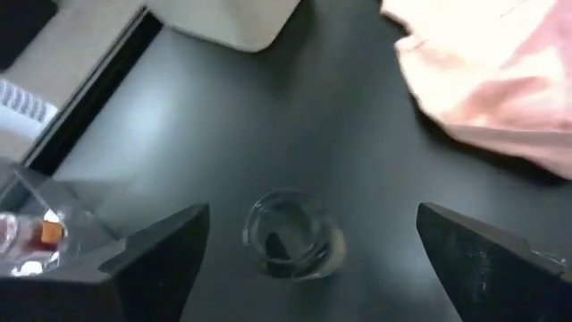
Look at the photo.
### For the hand to aim right at the dark-lidded spice jar at 294,234, up or down according to its camera?
down

### teleop check: sideways distance from claw to the dark-lidded spice jar at 294,234? Answer in millimetres. Number only. Count right as positive.
-7

### How far does the dark-lidded spice jar at 294,234 lie from the point of view of this shot? Answer in millimetres. Number only.
139

